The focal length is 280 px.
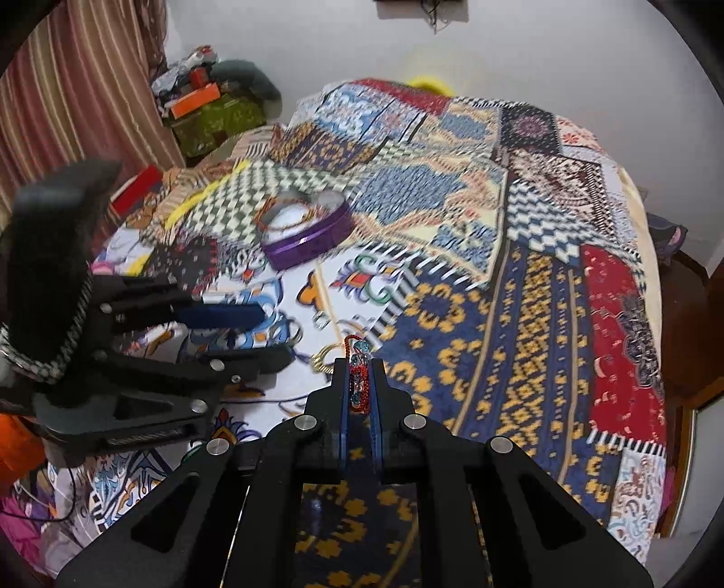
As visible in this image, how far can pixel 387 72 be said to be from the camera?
1024 mm

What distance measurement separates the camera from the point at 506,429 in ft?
0.404

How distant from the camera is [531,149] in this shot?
1.379ft

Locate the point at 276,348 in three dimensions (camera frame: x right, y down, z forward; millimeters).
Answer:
(-43, 27, 153)

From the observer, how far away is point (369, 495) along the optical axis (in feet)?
0.339

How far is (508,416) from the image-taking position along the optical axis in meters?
0.129

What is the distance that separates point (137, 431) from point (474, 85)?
1.461 m

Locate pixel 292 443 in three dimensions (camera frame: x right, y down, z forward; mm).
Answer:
(-17, 40, 69)

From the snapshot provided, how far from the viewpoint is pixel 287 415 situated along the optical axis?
133mm

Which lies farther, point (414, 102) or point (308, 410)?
point (414, 102)

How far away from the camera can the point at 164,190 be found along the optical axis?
810 mm

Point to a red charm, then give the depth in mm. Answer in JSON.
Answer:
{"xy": [359, 380], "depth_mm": 116}

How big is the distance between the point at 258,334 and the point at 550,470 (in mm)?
197

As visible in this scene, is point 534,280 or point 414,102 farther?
point 414,102

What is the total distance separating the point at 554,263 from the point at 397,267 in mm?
153

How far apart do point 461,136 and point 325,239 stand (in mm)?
454

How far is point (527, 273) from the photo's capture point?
0.202 meters

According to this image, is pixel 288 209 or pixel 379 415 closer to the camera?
pixel 379 415
